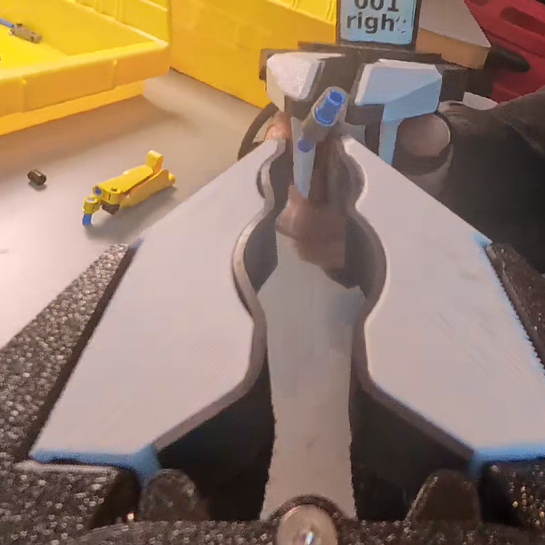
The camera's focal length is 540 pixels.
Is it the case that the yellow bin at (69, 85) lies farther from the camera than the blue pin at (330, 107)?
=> Yes
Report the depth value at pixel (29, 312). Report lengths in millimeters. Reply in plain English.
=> Pixel (29, 312) appears at a camera distance of 269 mm.
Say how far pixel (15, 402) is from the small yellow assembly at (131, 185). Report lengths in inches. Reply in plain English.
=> The vector from pixel (15, 402) to the small yellow assembly at (131, 185) has a length of 10.6 in.
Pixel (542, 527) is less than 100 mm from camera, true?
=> Yes
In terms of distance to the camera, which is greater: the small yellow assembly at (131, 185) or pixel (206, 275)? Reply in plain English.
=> Between the small yellow assembly at (131, 185) and pixel (206, 275), the greater distance from the camera belongs to the small yellow assembly at (131, 185).
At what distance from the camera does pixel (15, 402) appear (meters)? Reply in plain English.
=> Looking through the camera, pixel (15, 402) is about 0.075 m away.
